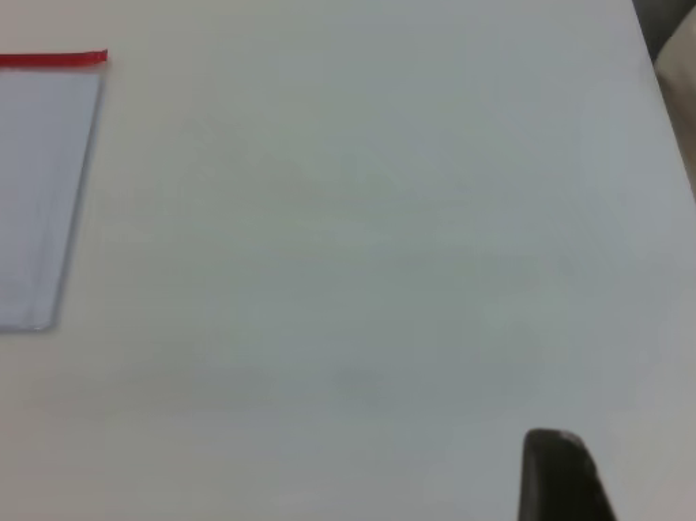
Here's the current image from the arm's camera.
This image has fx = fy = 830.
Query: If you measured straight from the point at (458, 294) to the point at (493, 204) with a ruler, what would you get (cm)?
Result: 7.8 centimeters
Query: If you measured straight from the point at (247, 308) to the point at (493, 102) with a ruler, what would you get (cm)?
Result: 24.8 centimeters
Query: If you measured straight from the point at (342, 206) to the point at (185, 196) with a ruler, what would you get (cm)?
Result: 10.7 centimeters
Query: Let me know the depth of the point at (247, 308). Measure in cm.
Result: 52.4 centimeters
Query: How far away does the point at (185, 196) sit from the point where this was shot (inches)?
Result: 22.3 inches
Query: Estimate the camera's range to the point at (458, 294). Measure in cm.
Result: 53.3 centimeters
